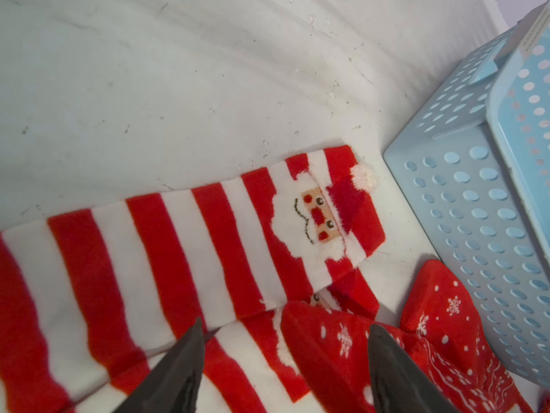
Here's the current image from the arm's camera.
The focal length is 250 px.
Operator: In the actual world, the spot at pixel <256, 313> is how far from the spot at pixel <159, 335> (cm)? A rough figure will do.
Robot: 5 cm.
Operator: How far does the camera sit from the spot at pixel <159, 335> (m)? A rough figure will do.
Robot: 0.13 m.
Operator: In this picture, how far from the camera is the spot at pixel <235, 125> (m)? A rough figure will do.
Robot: 0.15 m.
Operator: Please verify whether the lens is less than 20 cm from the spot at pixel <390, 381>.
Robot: Yes.
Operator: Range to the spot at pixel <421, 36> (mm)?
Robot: 237 mm.
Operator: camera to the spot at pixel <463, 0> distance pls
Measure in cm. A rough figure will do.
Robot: 28 cm.
